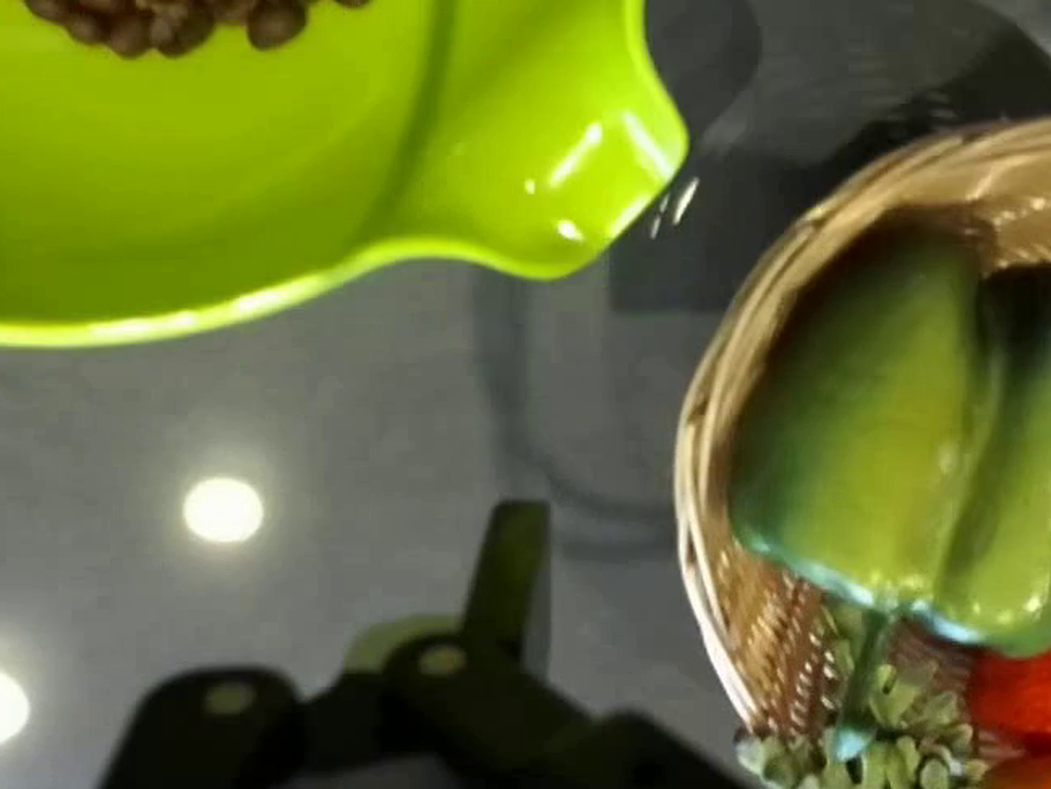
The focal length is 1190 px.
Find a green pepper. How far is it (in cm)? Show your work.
Pixel: (938, 438)
Edge pixels: (888, 618), (984, 278)
Span in the image = sqrt((984 - 888)**2 + (618 - 278)**2) = 353 px
Physical span ~ 7.1 cm
Depth = focal length * physical span / span in the image = 1190 * 7.1 / 353 = 23.9 cm
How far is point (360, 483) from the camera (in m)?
0.304
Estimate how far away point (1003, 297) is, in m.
0.239
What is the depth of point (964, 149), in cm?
22.1
